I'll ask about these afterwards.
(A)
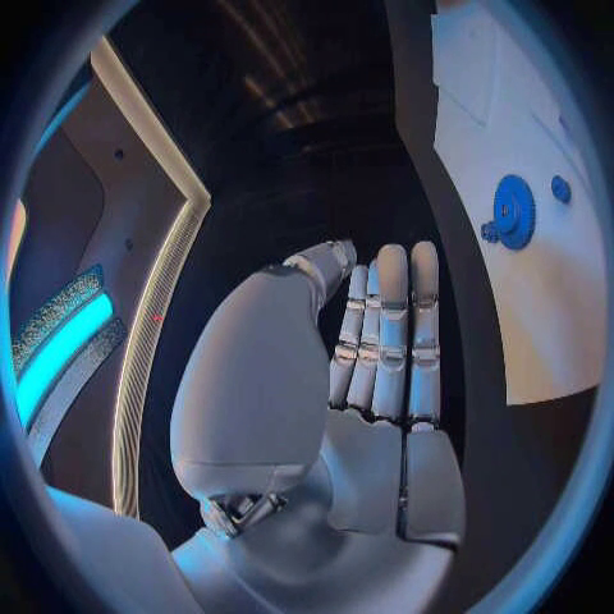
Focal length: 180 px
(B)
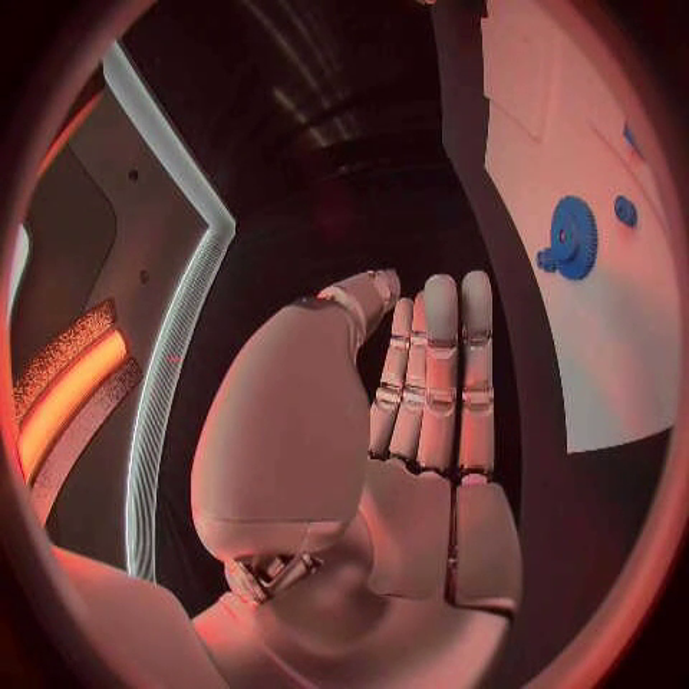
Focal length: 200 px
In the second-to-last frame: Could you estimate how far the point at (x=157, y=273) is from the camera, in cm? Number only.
81.9
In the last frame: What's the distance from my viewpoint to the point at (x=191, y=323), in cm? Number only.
88.0
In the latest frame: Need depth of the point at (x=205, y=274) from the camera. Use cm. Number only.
96.4
